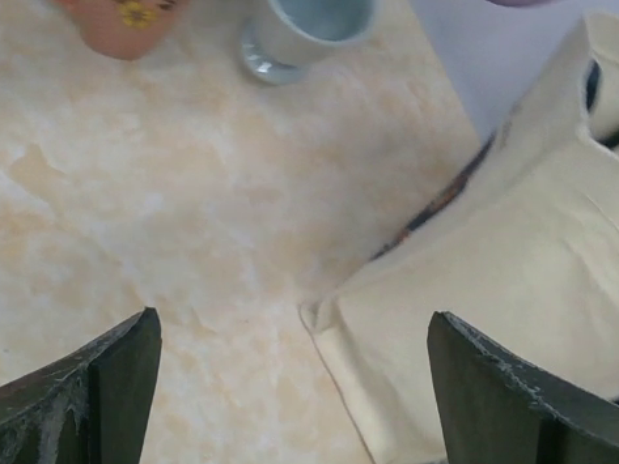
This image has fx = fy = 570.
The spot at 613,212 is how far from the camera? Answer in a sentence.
It's roughly 11.6 inches from the lens.

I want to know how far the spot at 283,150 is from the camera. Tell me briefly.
Approximately 19.0 inches.

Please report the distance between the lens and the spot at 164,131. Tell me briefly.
Maybe 16.9 inches.

